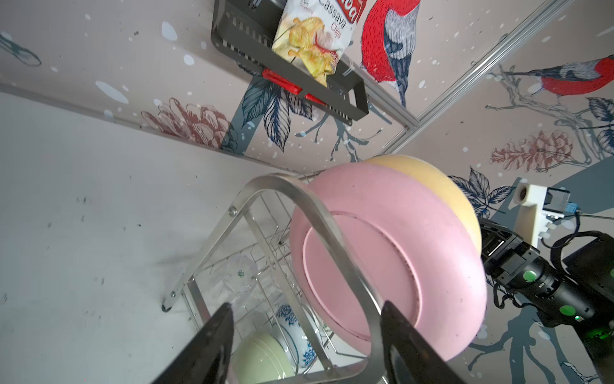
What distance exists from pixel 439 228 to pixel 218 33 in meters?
0.42

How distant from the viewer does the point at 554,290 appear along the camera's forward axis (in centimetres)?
30.3

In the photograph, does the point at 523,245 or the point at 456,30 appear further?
the point at 456,30

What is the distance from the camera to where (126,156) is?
1.663ft

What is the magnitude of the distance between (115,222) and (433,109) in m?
1.03

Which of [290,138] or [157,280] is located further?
[290,138]

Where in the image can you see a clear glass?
(239, 276)

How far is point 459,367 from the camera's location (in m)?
0.69

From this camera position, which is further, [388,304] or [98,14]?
[98,14]

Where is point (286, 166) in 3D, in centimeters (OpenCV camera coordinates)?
(-8.3, -8.0, 90.7)

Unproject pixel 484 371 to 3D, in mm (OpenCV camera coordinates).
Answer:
(528, 511, 640)

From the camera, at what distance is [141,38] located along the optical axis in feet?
1.52

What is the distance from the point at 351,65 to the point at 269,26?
232 mm

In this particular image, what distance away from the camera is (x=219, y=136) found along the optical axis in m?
0.70

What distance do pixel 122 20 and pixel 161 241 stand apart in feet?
1.39

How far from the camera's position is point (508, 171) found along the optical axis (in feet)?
2.15

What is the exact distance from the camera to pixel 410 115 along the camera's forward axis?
0.84 meters

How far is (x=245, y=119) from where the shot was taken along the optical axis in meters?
0.69
